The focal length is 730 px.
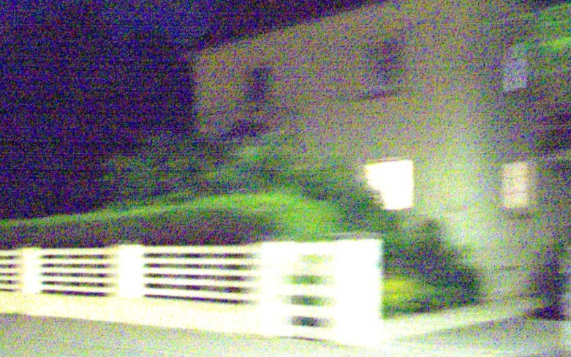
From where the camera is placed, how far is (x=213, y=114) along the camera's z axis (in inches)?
854

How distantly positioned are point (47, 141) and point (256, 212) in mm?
12350

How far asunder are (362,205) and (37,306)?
266 inches

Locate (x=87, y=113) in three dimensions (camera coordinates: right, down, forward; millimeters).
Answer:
(-5752, -1803, 21112)

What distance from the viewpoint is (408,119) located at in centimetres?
1770

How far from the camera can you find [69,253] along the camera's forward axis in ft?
45.6

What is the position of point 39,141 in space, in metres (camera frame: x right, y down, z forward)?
(-7.27, -1.06, 21.31)

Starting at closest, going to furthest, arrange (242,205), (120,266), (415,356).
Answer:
(415,356) → (242,205) → (120,266)

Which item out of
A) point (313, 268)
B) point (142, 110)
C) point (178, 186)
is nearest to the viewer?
point (313, 268)

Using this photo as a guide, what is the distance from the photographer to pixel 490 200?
1719cm

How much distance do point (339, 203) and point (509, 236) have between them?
280 inches

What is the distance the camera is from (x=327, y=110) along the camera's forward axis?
62.8ft

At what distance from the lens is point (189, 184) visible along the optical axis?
16.6m

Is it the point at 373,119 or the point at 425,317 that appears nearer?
the point at 425,317

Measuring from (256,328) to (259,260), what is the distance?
97cm

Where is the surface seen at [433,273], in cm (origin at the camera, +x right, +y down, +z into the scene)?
(330, 207, 1641)

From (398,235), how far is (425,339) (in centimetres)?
309

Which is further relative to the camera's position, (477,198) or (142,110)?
(142,110)

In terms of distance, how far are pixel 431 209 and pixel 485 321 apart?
4.85 meters

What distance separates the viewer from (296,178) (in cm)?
1271

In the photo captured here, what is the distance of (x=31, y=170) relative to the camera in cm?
2183

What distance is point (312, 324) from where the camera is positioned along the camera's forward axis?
11302 mm
